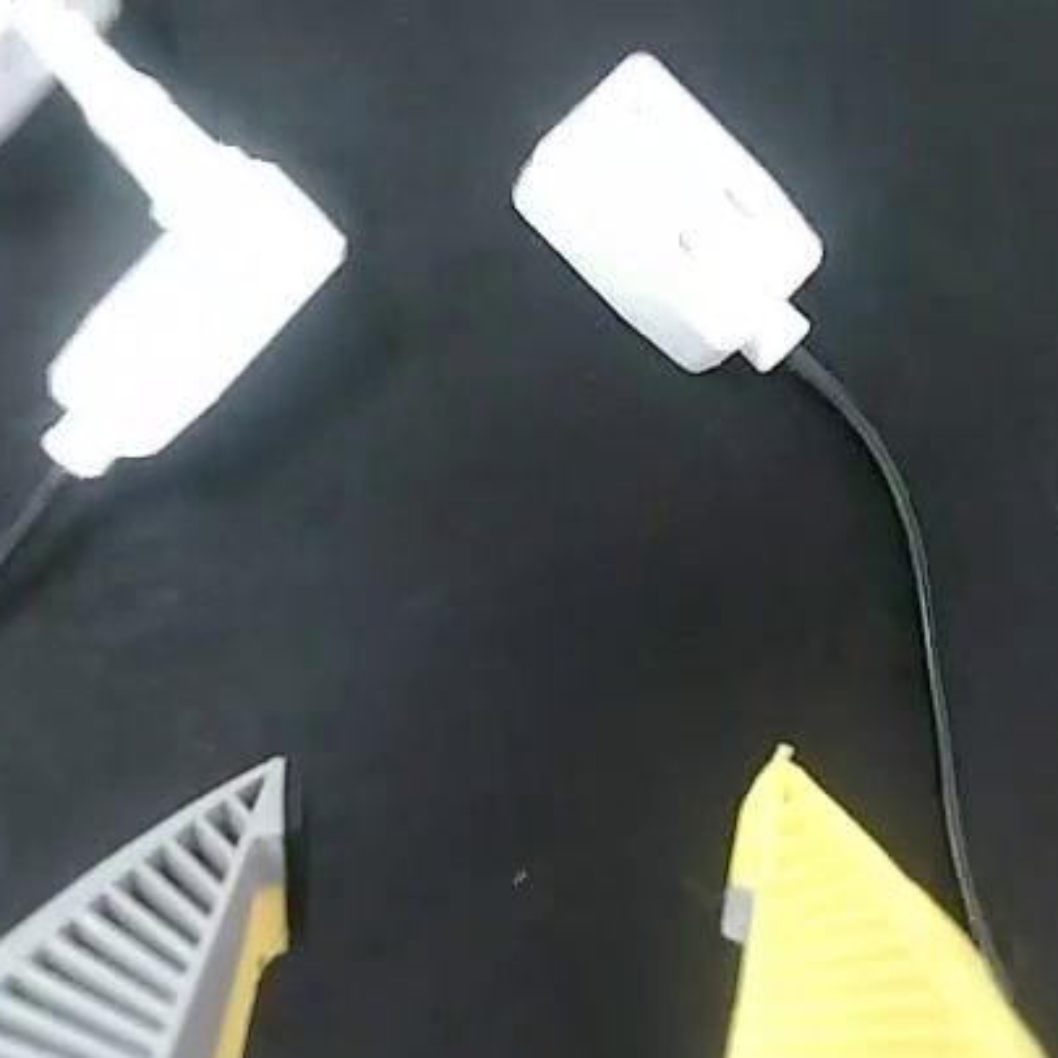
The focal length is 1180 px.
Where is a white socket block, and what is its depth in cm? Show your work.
Location: (672, 178)
Edges: (569, 116), (793, 347)
Span in pixels = √((793 - 569)² + (347 - 116)²) = 322 px
Real span ≈ 5.7 cm
Depth = focal length × real span / span in pixels = 1180 × 5.7 / 322 = 20.9 cm
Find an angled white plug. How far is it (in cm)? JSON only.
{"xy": [192, 293], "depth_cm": 18.7}
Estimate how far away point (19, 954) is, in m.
0.097
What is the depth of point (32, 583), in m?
0.210
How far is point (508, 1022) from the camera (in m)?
0.216
